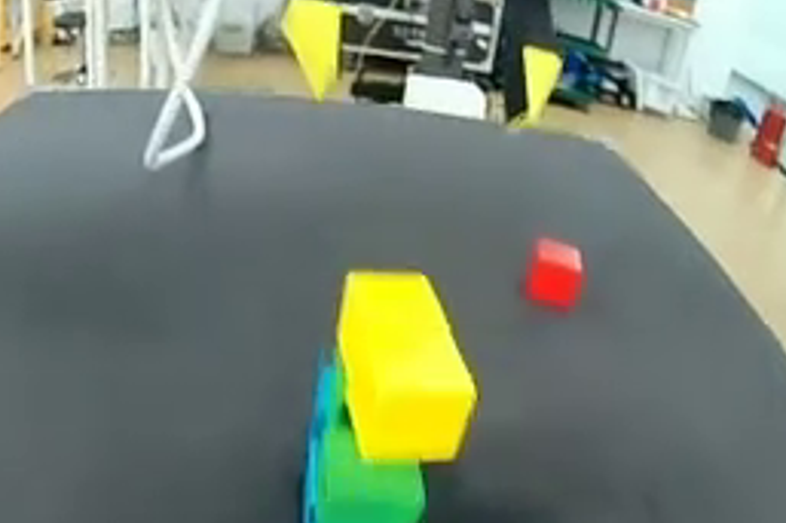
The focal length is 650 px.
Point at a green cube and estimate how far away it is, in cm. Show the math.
Pixel: (368, 503)
Endpoints: (319, 485), (423, 494)
Size in the image = sqrt((423 - 319)^2 + (494 - 485)^2) = 104 px
True size: about 3.1 cm
Distance from the camera = focal length * true size / size in the image = 650 * 3.1 / 104 = 19.4 cm
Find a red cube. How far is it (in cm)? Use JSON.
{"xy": [552, 282], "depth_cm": 38.5}
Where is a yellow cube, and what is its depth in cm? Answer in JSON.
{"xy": [411, 386], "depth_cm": 18.3}
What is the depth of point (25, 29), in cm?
187.2
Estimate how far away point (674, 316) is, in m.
0.40
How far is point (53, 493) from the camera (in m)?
0.24
